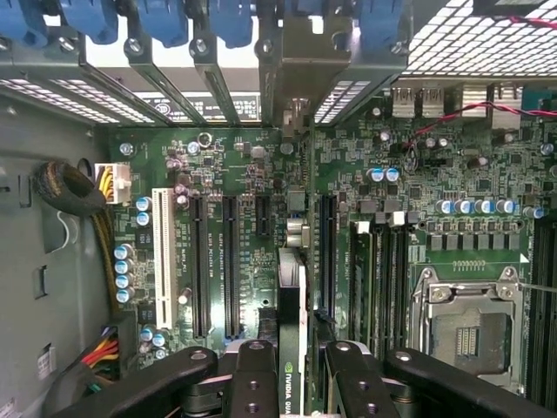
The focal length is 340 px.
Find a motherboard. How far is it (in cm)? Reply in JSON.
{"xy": [416, 247], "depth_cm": 22.3}
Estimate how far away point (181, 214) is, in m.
0.21
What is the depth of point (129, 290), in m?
0.21
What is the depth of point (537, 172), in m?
0.22
